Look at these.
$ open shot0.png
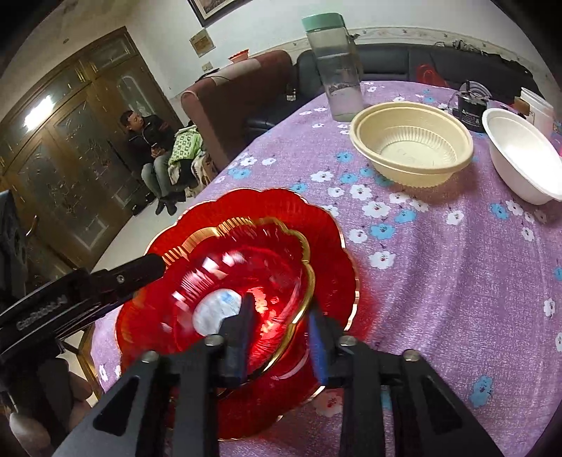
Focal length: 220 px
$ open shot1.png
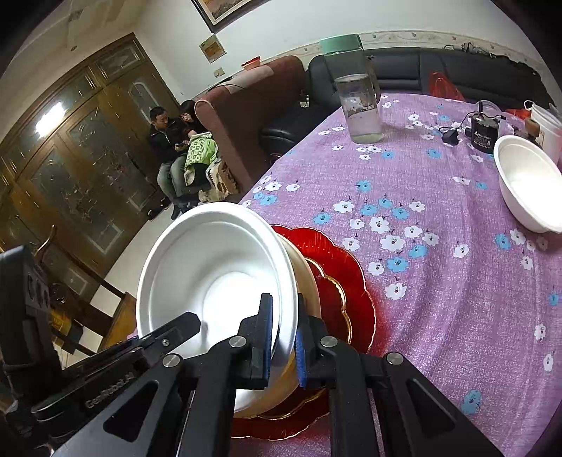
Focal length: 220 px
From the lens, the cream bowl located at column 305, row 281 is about 4.8 in away.
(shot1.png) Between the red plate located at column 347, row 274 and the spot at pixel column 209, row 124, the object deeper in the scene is the spot at pixel column 209, row 124.
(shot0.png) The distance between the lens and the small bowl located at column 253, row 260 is 7.3 in.
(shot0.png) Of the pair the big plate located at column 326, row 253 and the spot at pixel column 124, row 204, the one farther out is the spot at pixel column 124, row 204.
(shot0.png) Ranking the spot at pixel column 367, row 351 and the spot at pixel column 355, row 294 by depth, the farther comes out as the spot at pixel column 355, row 294.
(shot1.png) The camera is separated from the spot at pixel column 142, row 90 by 77.2 in.
